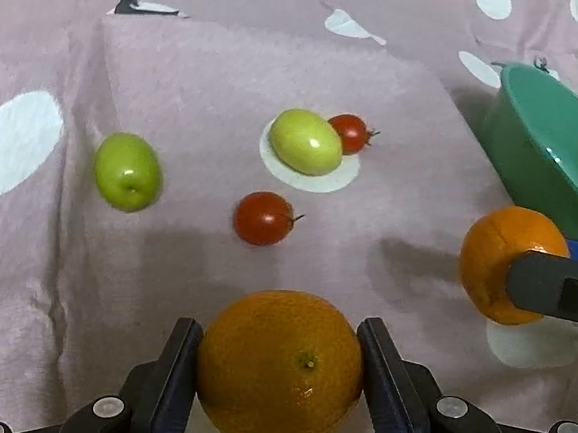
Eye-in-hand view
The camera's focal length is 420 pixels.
lens-to-green bowl distance ... 236mm
the orange @ (279, 376) / the red tomato @ (264, 217) distance ... 122mm
object width the red tomato @ (264, 217) ... 30mm
the orange @ (279, 376) vs the red tomato @ (264, 217) closest ... the orange
